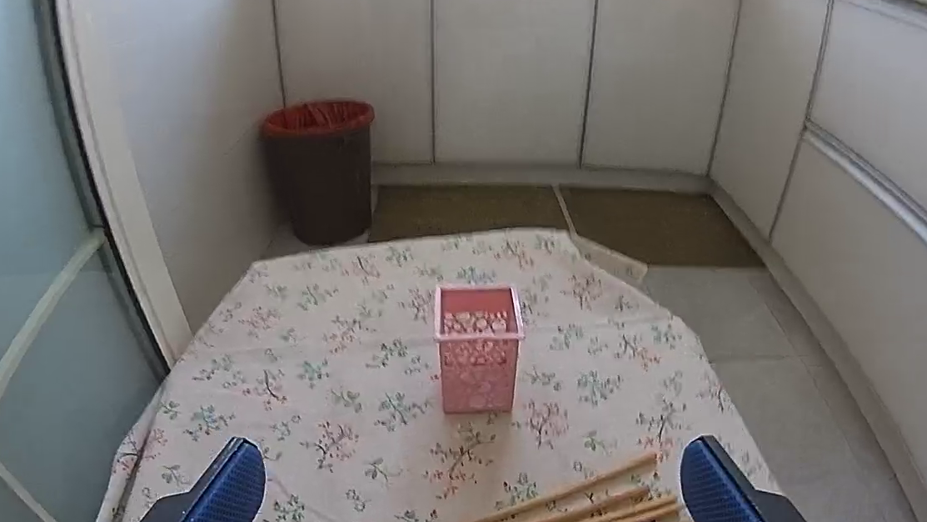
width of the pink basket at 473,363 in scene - 0.068 meters
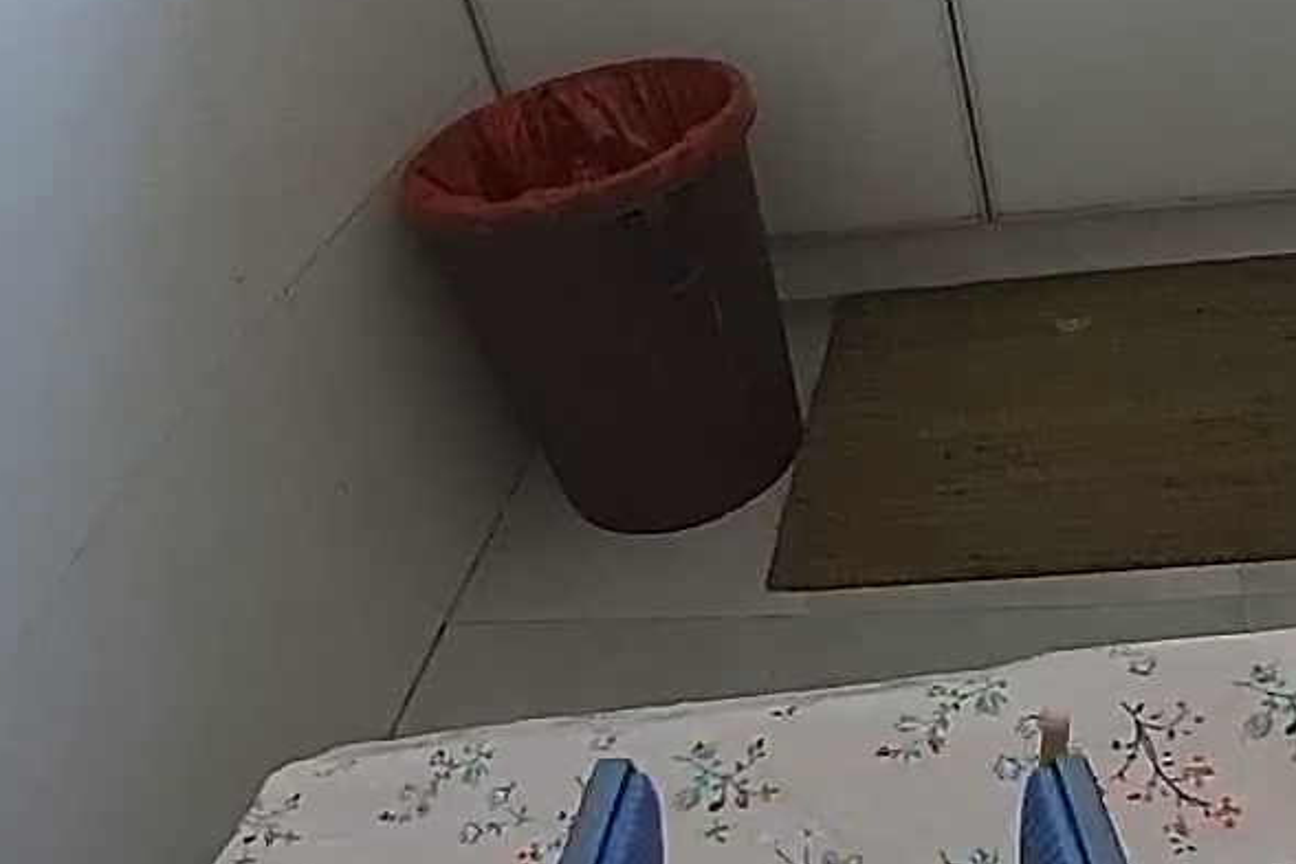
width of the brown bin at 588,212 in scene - 0.218 meters
